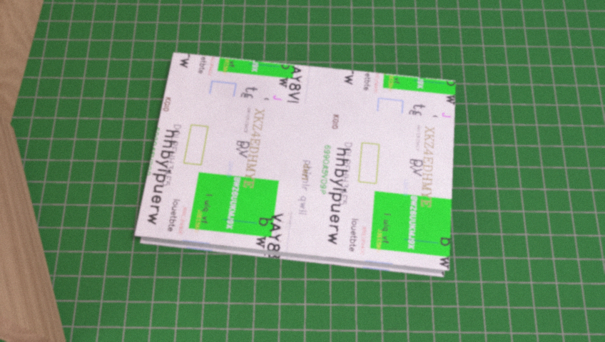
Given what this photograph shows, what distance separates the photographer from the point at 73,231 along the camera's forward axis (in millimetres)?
448

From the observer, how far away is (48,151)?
1.538 ft

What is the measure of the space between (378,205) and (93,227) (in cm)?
18.1

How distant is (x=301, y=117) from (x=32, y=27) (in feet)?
0.67

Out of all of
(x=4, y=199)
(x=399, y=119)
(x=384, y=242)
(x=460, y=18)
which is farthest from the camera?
(x=460, y=18)

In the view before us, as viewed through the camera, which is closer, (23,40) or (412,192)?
(412,192)

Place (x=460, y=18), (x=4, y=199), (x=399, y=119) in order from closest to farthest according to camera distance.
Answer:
1. (x=4, y=199)
2. (x=399, y=119)
3. (x=460, y=18)

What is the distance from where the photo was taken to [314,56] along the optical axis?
0.50 meters

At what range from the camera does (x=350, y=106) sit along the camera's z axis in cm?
46.4

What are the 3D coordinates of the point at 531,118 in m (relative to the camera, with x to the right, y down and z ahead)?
(0.156, -0.036, 0.480)

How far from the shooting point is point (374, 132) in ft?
1.50

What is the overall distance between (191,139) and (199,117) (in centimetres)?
1.6

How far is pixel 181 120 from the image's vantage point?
45.9 centimetres

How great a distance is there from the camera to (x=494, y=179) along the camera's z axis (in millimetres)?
463

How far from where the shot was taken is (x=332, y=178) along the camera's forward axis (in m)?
0.44

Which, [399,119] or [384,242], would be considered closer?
[384,242]

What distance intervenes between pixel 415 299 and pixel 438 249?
0.04 m

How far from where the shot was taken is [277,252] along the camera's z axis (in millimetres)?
435

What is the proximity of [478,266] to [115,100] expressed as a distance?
26.5cm

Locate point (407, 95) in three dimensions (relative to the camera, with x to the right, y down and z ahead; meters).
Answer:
(0.069, -0.050, 0.467)

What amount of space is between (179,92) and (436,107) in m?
0.17

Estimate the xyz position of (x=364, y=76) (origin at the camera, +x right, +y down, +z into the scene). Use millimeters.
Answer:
(41, -63, 472)
